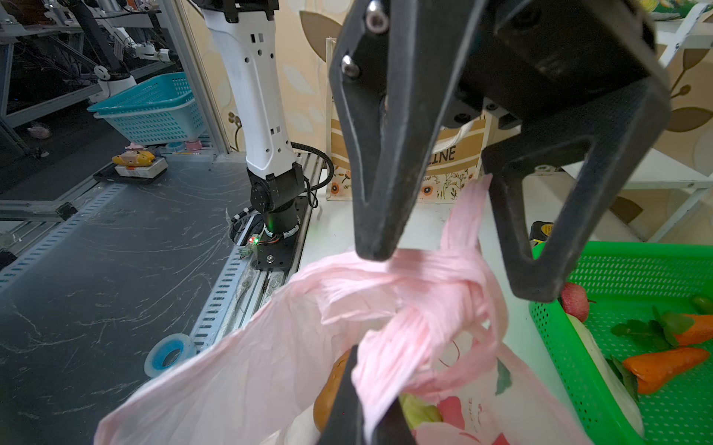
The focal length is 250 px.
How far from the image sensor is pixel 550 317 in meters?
0.326

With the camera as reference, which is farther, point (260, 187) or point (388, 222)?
point (260, 187)

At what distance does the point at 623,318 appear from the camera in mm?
387

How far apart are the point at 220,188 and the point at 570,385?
29.00 inches

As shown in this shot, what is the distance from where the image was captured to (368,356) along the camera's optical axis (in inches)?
2.93

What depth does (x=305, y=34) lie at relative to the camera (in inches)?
22.73

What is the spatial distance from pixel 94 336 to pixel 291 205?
13.05 inches

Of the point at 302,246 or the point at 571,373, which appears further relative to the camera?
the point at 302,246

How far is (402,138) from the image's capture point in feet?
0.201

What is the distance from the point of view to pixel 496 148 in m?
0.133

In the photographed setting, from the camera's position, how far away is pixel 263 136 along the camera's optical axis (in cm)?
33.8

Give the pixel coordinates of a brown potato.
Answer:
(332,389)

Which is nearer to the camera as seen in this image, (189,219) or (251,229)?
(251,229)

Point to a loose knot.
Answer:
[436,285]

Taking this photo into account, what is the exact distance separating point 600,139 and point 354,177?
0.087 m

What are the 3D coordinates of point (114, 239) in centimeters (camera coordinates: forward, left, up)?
(49.1, 49.6, -4.3)

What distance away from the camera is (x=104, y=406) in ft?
0.988

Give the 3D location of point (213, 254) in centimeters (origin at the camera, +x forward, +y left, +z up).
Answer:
(46.7, 28.5, -6.8)

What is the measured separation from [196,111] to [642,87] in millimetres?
907
